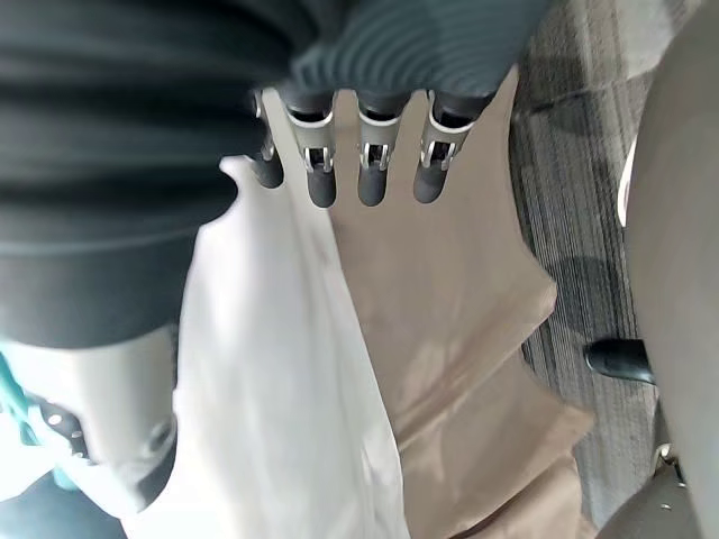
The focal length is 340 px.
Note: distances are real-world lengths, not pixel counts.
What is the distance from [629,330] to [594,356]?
0.068m

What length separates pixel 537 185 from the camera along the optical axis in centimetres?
57.7

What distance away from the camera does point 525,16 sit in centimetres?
6.4

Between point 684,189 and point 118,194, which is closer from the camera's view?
point 118,194

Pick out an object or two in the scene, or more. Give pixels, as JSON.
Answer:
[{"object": "beige bed skirt", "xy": [449, 337]}]

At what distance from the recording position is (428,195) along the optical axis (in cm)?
15.9

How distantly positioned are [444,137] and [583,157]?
54.7 centimetres

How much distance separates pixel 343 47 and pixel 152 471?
0.315 ft

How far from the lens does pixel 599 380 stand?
0.600m

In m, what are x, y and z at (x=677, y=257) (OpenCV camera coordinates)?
(0.166, -0.013, 0.169)

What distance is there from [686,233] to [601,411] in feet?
1.929

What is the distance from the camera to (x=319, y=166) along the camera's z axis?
0.145 meters

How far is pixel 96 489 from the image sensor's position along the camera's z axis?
7.1 centimetres

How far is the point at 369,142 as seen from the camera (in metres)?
0.140

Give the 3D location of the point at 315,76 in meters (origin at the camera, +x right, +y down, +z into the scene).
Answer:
(-0.007, -0.041, 0.068)

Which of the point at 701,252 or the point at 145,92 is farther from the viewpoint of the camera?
the point at 701,252

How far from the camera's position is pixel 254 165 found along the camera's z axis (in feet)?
0.472
